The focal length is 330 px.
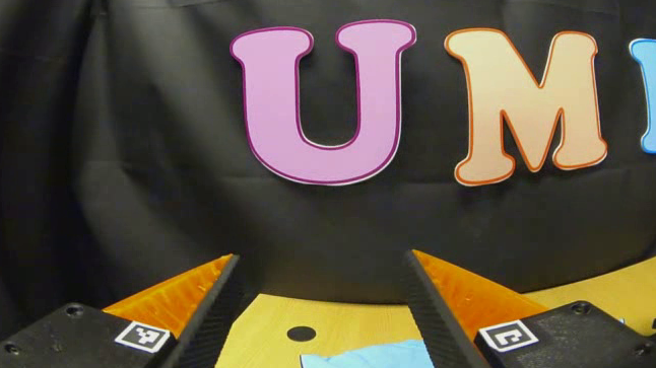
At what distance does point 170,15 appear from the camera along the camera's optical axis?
53.5cm

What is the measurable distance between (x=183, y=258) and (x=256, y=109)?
39.6cm

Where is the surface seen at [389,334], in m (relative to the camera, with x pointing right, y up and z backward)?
(0.110, -0.326, -0.542)

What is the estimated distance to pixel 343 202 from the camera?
0.561 meters

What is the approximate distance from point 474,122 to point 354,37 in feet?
0.832

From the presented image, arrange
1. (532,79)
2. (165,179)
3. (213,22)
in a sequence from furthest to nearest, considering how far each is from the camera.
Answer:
1. (165,179)
2. (213,22)
3. (532,79)

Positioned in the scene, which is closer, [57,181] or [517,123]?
[517,123]

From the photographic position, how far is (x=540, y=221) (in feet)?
1.684

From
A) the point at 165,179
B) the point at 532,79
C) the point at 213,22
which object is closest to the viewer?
the point at 532,79

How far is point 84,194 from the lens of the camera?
59.5 cm

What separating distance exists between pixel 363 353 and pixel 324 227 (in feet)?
0.900

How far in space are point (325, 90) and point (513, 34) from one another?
0.360 m

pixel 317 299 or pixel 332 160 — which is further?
pixel 317 299

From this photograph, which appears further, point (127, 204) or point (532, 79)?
point (127, 204)

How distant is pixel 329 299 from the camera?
2.135ft

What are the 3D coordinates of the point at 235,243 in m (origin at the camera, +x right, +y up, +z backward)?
(-0.182, -0.141, -0.622)

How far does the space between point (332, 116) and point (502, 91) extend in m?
0.294

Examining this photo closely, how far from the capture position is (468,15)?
0.453 meters

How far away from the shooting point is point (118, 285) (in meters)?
0.639

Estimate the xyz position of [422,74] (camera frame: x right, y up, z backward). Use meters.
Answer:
(0.157, 0.198, -0.484)

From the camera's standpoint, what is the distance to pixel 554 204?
498 mm

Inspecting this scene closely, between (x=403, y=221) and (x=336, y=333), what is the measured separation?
0.270 meters

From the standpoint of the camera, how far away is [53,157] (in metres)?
0.516
